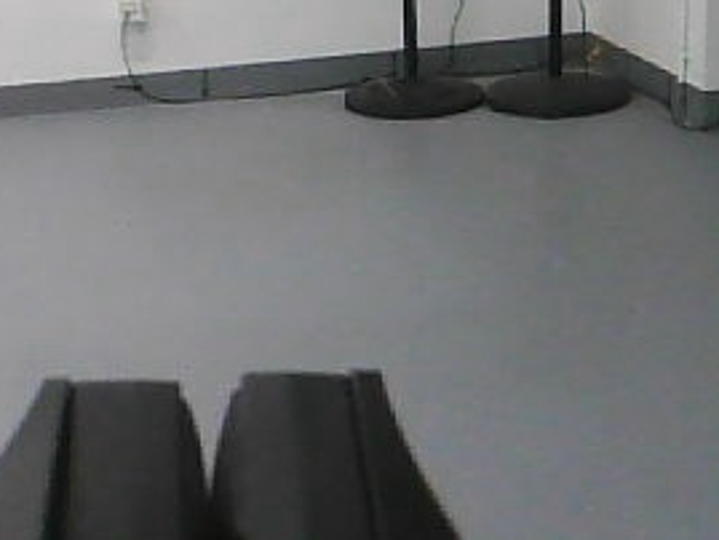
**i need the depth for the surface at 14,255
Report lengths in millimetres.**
about 2686 mm

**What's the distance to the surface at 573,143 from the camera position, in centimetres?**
about 325.0 cm

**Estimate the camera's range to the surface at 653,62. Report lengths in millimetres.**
about 3502 mm

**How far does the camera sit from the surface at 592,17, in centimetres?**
about 380.1 cm

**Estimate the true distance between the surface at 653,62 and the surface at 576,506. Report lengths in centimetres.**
about 195.5 cm

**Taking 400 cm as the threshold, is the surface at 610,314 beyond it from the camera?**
no

